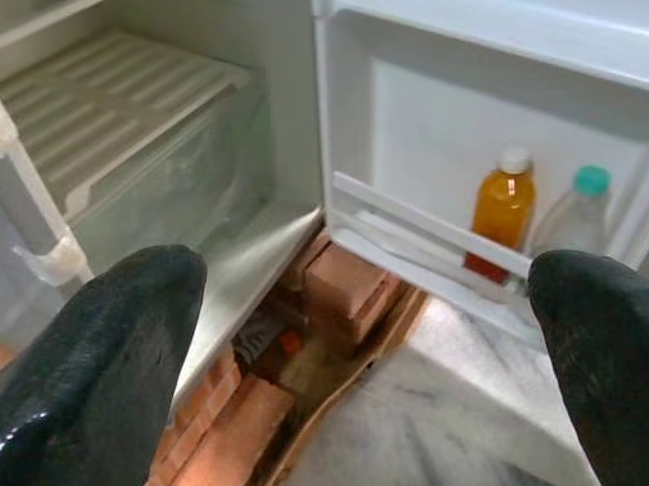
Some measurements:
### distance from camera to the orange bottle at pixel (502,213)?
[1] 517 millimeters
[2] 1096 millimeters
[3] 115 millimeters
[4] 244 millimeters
1

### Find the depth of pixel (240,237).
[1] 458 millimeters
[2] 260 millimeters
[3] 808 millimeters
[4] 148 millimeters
3

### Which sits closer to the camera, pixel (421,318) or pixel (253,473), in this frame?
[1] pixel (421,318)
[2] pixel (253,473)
2

